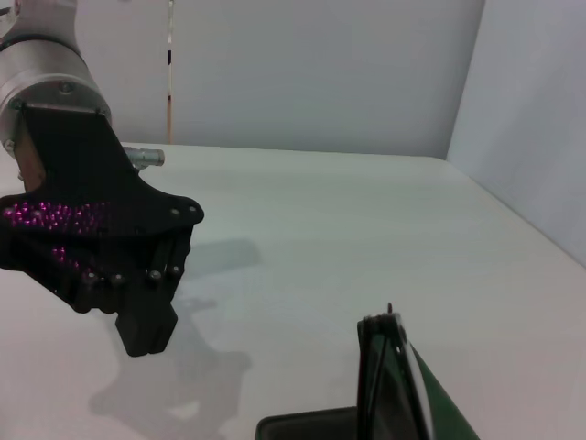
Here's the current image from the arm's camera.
(1) Is pixel (159, 394) or pixel (420, 219) the nearer one? Tell me briefly.
Solution: Pixel (159, 394), it seems.
(2) Is pixel (231, 383) or pixel (491, 315) the nearer one? Tell me briefly.
Solution: Pixel (231, 383), it seems.
(3) Is pixel (133, 408) or pixel (488, 187) the nearer one? Tell me briefly.
Solution: Pixel (133, 408), it seems.
(4) How far into the scene is pixel (258, 343), counting from the camera? Tell me briefly.
Solution: Around 39.6 centimeters.
(5) How far is pixel (159, 394) from pixel (491, 315)? Tell me briefly.
Solution: The distance is about 28.1 centimeters.
(6) Please estimate how far pixel (488, 187) lies from pixel (133, 408). Tell me briefly.
Solution: Approximately 53.2 centimeters.
